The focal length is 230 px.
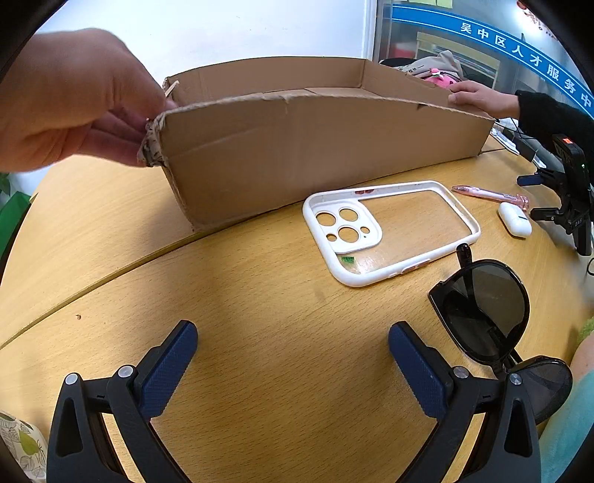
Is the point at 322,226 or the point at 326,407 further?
the point at 322,226

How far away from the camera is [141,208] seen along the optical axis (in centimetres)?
19.1

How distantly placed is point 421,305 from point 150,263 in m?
0.196

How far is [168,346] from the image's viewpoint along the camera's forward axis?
86 millimetres

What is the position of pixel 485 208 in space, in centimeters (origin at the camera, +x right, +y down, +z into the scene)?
(22.4, -5.6, 19.2)

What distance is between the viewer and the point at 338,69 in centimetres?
36.5

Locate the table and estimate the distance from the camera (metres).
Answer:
[111, 275], 0.145 metres

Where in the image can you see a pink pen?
(490, 194)

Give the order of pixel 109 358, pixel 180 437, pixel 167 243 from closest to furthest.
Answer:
pixel 180 437, pixel 109 358, pixel 167 243

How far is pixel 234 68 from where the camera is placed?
11.34 inches

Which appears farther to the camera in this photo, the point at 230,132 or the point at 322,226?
the point at 322,226

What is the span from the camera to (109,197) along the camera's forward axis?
0.209 m

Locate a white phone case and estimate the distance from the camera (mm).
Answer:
(390, 230), 166 mm

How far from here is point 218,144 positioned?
0.105m

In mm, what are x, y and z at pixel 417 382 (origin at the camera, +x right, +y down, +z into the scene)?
(53, 53, 77)

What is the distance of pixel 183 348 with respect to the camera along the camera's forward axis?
9.7cm

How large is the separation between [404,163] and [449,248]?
0.100 metres

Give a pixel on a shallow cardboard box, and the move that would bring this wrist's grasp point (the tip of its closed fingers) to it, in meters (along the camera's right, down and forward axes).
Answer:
[316,149], offset (0.016, -0.105, 0.008)

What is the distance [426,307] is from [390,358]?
0.044 m

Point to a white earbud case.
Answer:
(514, 219)

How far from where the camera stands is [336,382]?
10.6 centimetres

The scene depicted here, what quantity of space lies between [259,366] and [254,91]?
43.3cm
